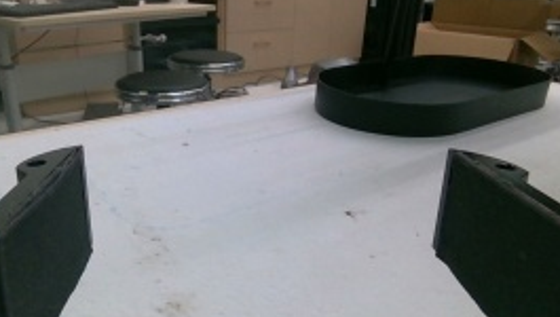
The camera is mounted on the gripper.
Depth order question: does the surface at column 117, row 47 come after the surface at column 134, row 180 going away from the camera? True or false?
true
Where along the depth axis is the surface at column 275, row 1, counting from the camera (cm)? Roughly is fine.
around 277 cm
How far does the surface at column 311, row 26 lie from the point of view of this shot (cm)? Roughly is fine.
around 300 cm
Say the depth of the surface at column 385, row 98. Report lengths in cm. Roughly is fine.
around 55 cm
